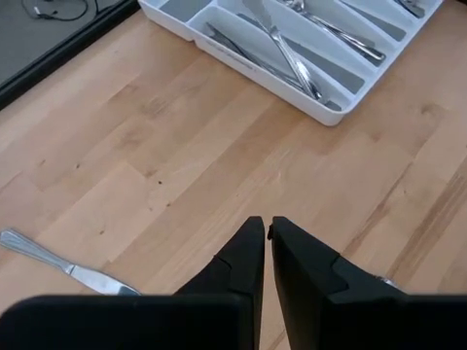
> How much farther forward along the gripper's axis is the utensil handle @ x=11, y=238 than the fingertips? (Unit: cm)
23.0 centimeters
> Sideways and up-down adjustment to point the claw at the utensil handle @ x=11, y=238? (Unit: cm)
Left 28.0 centimeters; down 14.1 centimeters
